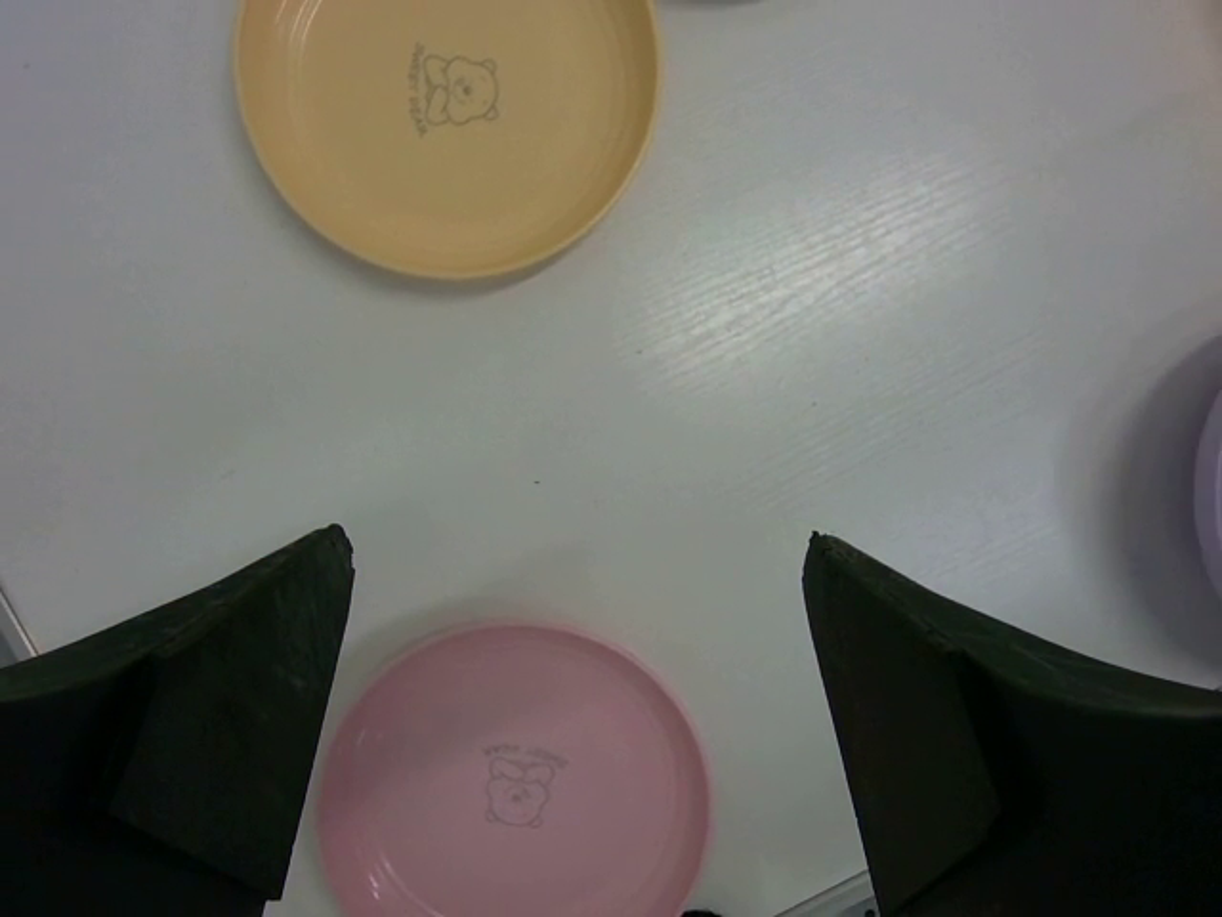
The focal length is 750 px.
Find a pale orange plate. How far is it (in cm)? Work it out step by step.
Location: (451, 138)
Opposite edges: (252, 139), (648, 139)
Size in the image = 648 - 252 = 396 px
Real size ≈ 18.9 cm
Depth = focal length · real size / size in the image = 750 · 18.9 / 396 = 35.8 cm
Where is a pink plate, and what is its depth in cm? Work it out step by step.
Location: (516, 774)
Opposite edges: (325, 770), (705, 770)
Size in the image = 705 - 325 = 380 px
Real size ≈ 19.2 cm
Depth = focal length · real size / size in the image = 750 · 19.2 / 380 = 37.9 cm
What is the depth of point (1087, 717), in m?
0.062
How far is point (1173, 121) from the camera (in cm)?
39.4
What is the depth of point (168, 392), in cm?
37.0
